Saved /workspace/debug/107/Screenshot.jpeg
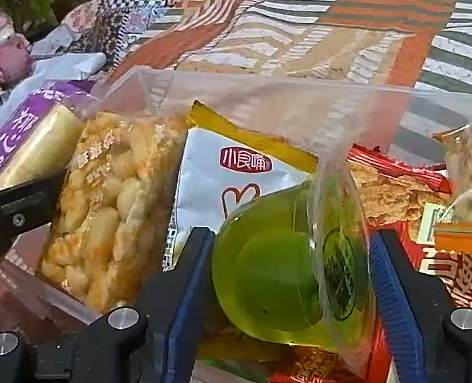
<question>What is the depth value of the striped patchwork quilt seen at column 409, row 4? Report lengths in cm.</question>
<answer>32.3 cm.</answer>
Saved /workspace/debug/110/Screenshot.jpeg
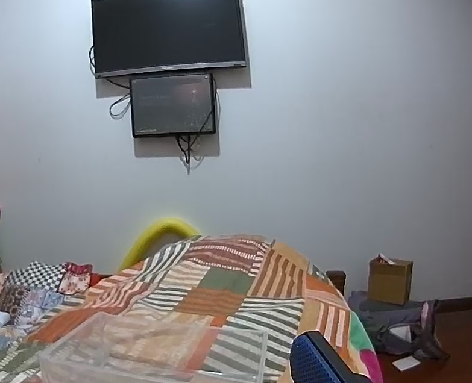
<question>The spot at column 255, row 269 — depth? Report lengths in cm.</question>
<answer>85.8 cm.</answer>
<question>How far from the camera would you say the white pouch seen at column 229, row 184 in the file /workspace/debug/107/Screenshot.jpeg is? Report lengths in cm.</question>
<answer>13.7 cm.</answer>
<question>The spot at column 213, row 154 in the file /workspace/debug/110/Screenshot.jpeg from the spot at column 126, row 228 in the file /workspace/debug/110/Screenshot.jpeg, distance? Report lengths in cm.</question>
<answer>56.6 cm.</answer>
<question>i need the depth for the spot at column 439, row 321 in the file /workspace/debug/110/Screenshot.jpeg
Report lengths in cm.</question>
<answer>173.8 cm.</answer>
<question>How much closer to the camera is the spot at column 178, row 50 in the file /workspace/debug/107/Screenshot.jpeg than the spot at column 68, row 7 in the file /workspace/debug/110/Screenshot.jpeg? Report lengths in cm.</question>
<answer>124.9 cm.</answer>
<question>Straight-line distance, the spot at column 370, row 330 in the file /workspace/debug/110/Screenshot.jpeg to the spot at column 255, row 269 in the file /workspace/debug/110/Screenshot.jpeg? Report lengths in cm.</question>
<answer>95.3 cm.</answer>
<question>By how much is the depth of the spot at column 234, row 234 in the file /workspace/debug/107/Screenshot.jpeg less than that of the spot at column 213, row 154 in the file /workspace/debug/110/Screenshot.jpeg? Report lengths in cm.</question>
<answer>164.3 cm.</answer>
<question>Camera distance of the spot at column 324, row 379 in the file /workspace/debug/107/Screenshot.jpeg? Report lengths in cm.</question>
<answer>11.5 cm.</answer>
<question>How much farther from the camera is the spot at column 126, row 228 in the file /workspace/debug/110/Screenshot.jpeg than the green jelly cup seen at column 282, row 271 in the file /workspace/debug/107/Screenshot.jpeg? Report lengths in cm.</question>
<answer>168.1 cm.</answer>
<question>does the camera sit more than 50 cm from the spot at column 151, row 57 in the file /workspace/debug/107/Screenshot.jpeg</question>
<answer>No.</answer>
